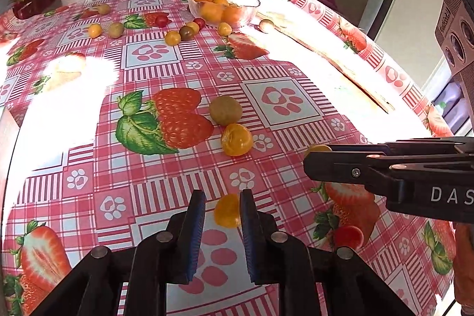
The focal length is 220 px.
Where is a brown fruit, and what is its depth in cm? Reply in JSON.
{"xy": [224, 111], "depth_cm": 17.0}
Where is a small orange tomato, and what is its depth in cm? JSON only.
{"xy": [236, 140], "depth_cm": 15.7}
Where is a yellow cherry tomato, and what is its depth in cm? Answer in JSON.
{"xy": [227, 210], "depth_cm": 12.9}
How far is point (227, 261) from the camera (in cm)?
12.0
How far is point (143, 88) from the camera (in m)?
0.204
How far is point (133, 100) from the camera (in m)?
0.193
